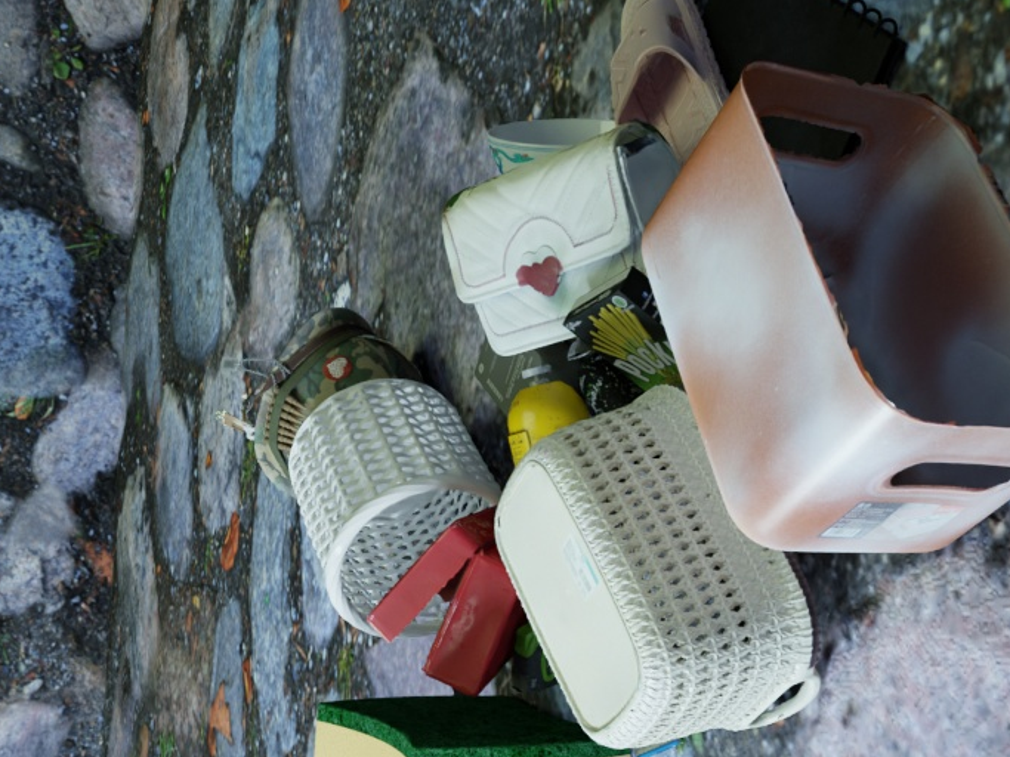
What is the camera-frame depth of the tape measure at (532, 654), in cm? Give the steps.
Edge pixels: (520, 624), (548, 688)
Real span across the view ≈ 6.2 cm
Apparent span = √((548 − 520)² + (688 − 624)²) = 70 px
Focal length ≈ 1360 px
Distance from the camera = focal length × real span ÷ apparent span = 1360 × 6.2 ÷ 70 = 120.5 cm
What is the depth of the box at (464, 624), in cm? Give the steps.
Edge pixels: (495, 511), (382, 636)
Real span across the view ≈ 14.8 cm
Apparent span = √((495 − 382)² + (636 − 511)²) = 169 px
Distance from the camera = focal length × real span ÷ apparent span = 1360 × 14.8 ÷ 169 = 119.1 cm
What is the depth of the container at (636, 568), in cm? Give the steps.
Edge pixels: (580, 421), (734, 731)
Real span across the view ≈ 24.2 cm
Apparent span = √((734 − 580)² + (731 − 421)²) = 346 px
Distance from the camera = focal length × real span ÷ apparent span = 1360 × 24.2 ÷ 346 = 95.1 cm
